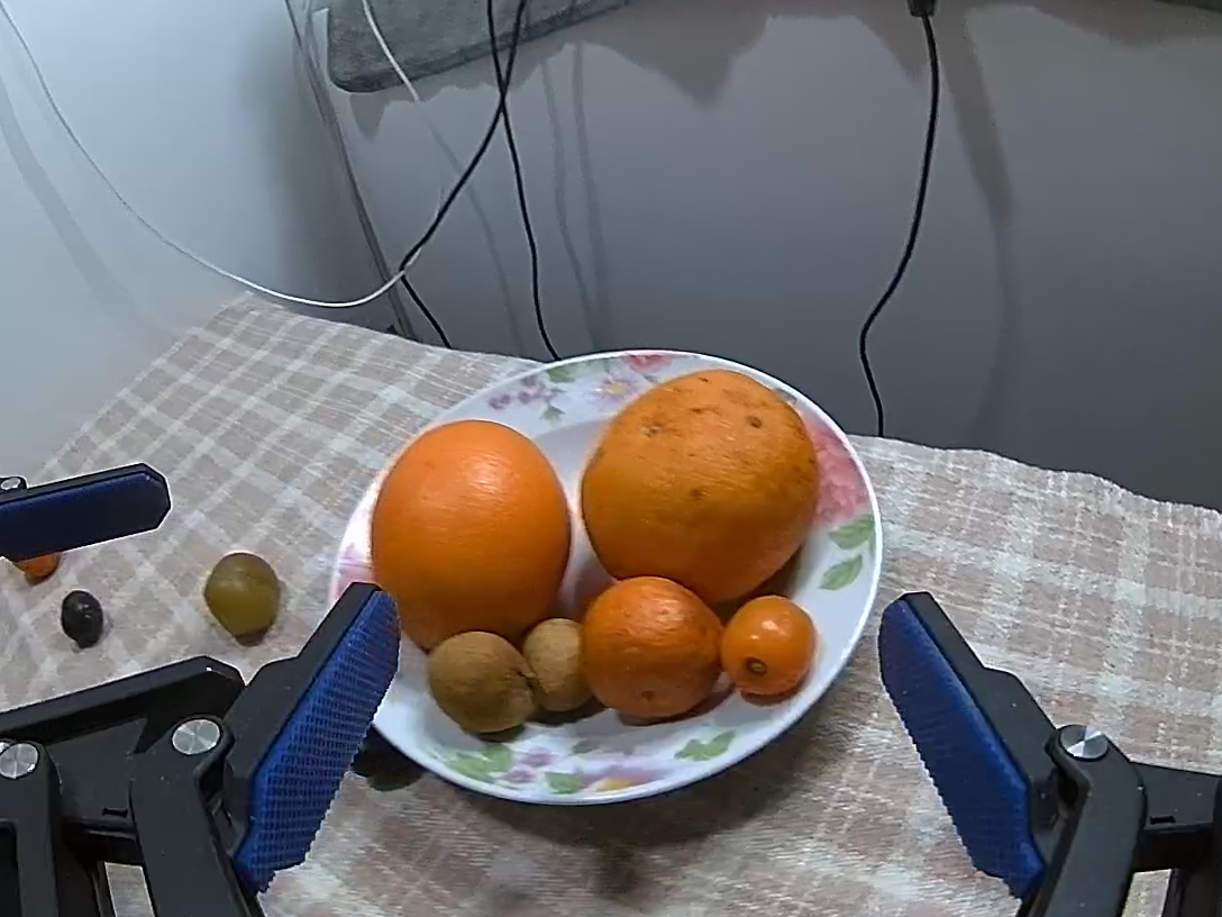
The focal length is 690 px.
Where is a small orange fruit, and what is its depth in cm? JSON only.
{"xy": [769, 642], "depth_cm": 15.8}
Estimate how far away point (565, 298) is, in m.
0.534
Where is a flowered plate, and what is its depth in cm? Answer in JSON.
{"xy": [594, 759], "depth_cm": 16.2}
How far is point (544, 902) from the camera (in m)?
0.153
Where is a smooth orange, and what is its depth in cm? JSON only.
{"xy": [470, 509], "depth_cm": 18.6}
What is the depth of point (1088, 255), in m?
0.302
